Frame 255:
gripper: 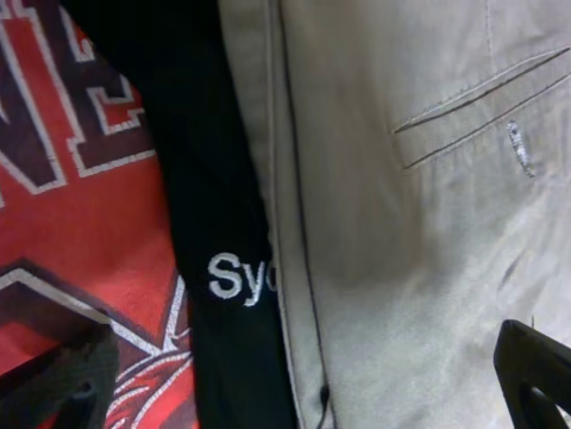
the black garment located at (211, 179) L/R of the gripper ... left
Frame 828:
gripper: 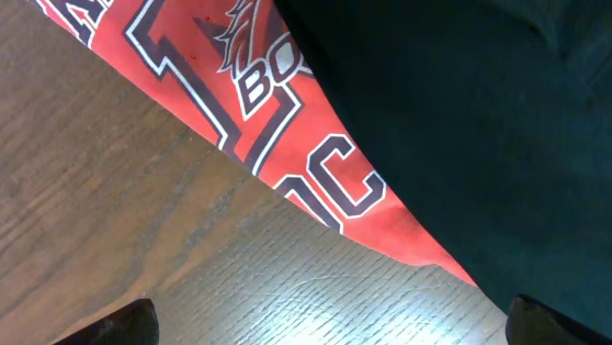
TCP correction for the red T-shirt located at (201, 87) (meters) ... left 0.072, up 0.044
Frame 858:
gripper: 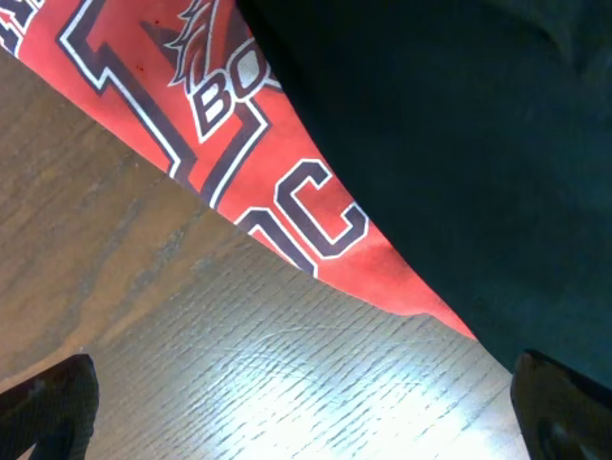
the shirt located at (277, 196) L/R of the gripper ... left
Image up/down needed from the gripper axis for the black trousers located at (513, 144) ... up
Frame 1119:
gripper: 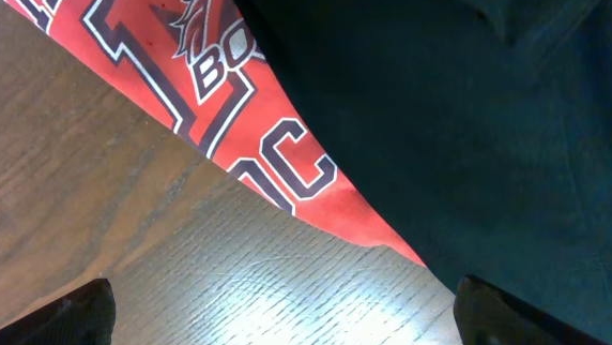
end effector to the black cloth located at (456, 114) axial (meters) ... 0.127
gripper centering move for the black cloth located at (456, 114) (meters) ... right 0.101, up 0.021
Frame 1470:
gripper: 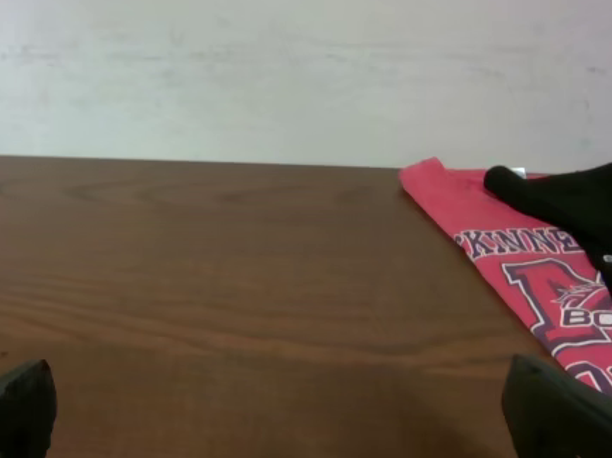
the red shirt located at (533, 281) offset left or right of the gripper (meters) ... right 0.215
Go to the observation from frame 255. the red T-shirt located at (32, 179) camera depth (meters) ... 0.081
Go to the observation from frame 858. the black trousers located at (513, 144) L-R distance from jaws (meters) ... right 0.101
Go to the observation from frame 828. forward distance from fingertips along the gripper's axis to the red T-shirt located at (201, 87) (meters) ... 0.133
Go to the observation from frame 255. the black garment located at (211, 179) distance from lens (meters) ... 0.091
